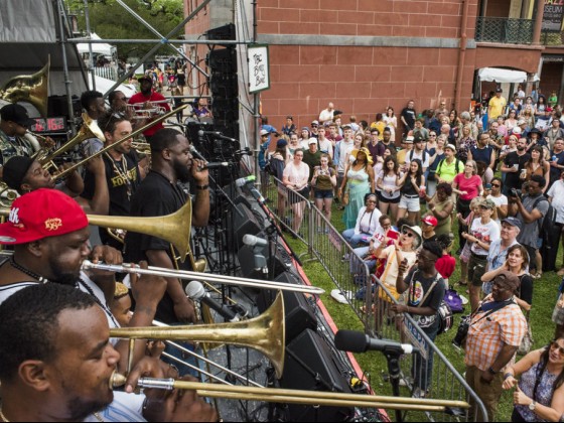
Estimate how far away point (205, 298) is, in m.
2.832
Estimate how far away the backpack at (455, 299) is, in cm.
659.8
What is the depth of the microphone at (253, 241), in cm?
391.7
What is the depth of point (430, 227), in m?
6.863
